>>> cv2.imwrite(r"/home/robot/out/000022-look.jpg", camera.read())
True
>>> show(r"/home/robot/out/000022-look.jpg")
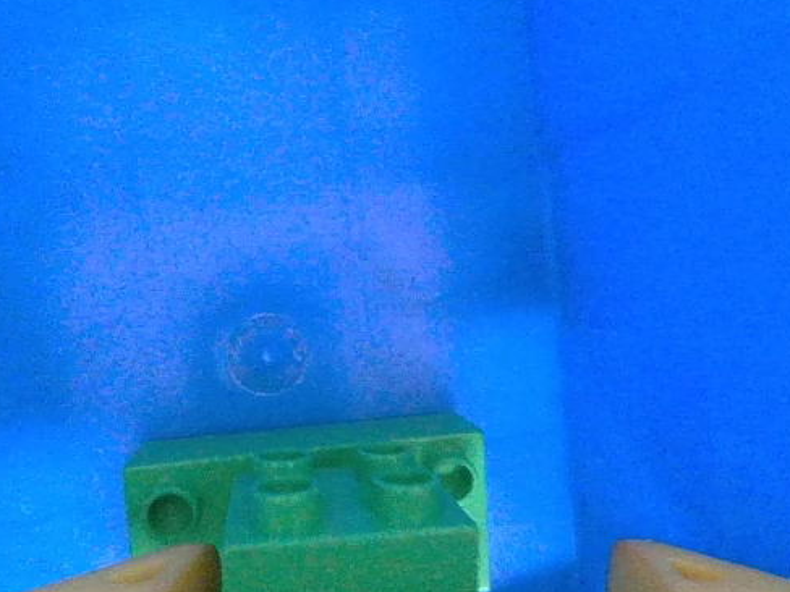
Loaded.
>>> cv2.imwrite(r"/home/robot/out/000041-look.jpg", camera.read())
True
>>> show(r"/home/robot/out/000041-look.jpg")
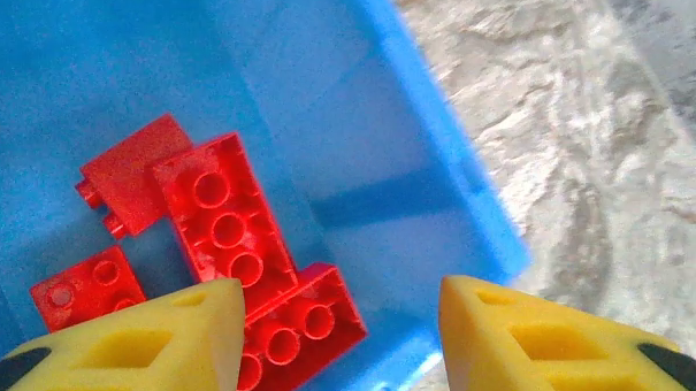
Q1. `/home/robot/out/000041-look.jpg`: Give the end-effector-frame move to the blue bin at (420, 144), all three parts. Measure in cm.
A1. right 2.4 centimeters, up 1.0 centimeters, forward 5.3 centimeters

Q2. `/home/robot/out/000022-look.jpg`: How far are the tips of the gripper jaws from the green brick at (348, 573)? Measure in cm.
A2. ~2.1 centimeters

